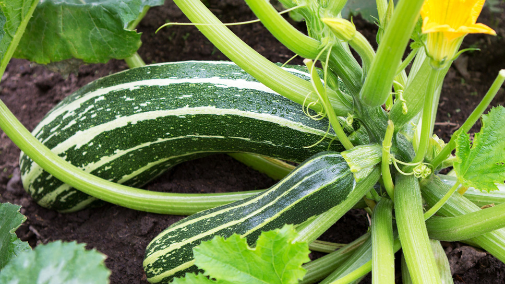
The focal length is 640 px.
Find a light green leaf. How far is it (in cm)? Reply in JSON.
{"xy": [486, 152], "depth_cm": 51.9}
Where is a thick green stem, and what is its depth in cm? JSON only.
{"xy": [471, 118], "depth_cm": 55.6}
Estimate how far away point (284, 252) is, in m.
0.48
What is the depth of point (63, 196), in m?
0.73
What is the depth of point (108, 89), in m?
0.72
